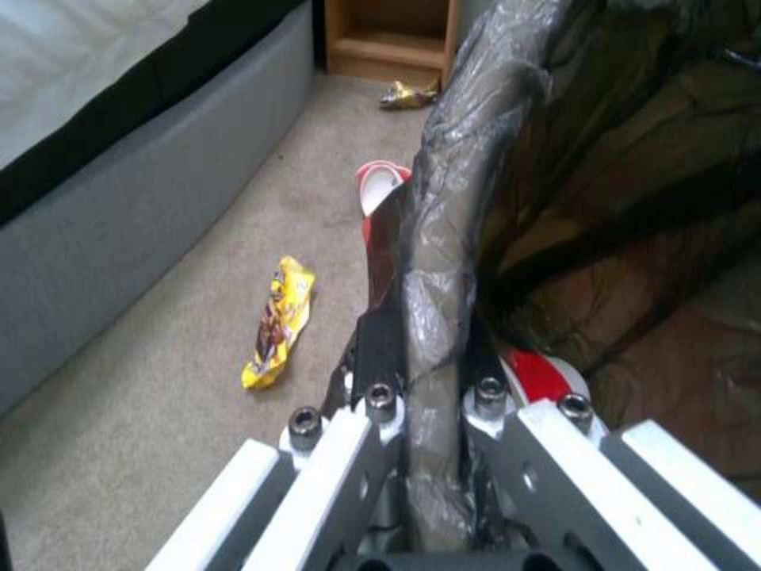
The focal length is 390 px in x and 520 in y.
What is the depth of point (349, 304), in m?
0.683
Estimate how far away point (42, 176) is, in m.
0.473
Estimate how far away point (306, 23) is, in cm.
108.5
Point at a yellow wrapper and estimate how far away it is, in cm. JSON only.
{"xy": [280, 320], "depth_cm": 62.0}
